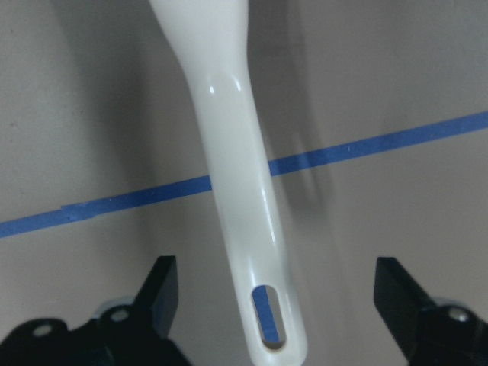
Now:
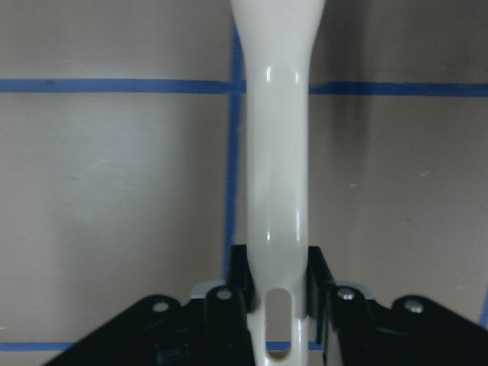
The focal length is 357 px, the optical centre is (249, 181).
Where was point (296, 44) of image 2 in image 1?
moved
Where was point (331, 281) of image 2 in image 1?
on the gripper
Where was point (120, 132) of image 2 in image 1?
out of view
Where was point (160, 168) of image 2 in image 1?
out of view
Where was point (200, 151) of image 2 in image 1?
out of view
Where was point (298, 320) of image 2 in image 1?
moved
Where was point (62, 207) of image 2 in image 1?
out of view
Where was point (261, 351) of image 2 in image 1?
moved
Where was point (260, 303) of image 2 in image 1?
moved
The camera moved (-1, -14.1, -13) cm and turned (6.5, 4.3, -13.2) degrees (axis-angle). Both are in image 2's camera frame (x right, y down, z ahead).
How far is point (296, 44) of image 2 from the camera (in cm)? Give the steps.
Match in image 1: it moved, so can't triangulate
Depth by eye ≈ 12.5 cm
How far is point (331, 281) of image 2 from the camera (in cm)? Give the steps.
Match in image 1: it moves with the camera, so can't triangulate
Depth by eye ≈ 12.4 cm
